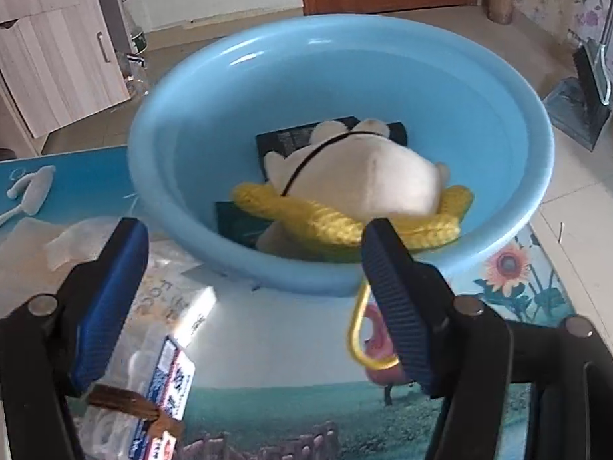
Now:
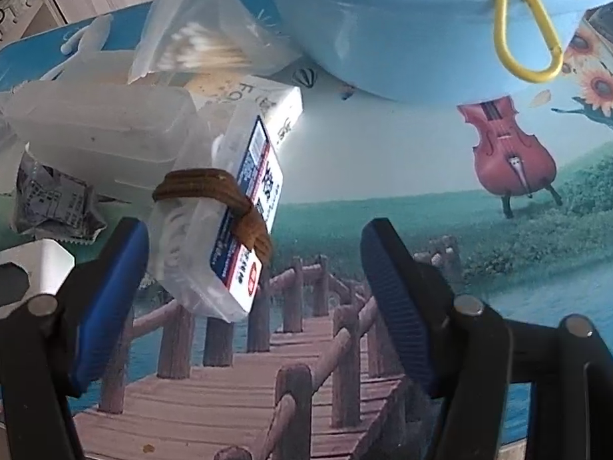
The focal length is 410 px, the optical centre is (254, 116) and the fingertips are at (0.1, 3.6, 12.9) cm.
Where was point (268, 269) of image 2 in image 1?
[182, 439]
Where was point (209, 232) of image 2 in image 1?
[127, 437]
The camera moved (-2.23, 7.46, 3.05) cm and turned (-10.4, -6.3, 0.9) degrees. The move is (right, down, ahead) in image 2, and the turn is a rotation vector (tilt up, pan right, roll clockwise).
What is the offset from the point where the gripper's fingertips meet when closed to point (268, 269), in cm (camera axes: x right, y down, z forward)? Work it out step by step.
Match in image 1: (182, 439)
Lens distortion: too large to triangulate
Estimated depth: about 16.9 cm
Right of the camera: about 0.6 cm
Down from the camera: about 6.6 cm
Offset = (right, down, depth) - fingertips = (0.6, 6.6, 16.9) - (0.1, 3.6, 12.9) = (0.5, 3.0, 4.0) cm
Between the fingers? no
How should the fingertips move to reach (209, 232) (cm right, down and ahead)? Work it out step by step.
Match in image 1: (127, 437)
Lens distortion: too large to triangulate
Estimated depth: about 12.6 cm
Right of the camera = (x - centre x) * depth / focal length = (209 - 254) * 12.6 / 410 = -1.4 cm
Down from the camera = (y - centre y) * depth / focal length = (232 - 116) * 12.6 / 410 = 3.6 cm
Offset = (right, down, depth) - fingertips = (-1.4, 3.6, 12.6) - (0.1, 3.6, 12.9) = (-1.5, 0.0, -0.3) cm
Between the fingers? yes
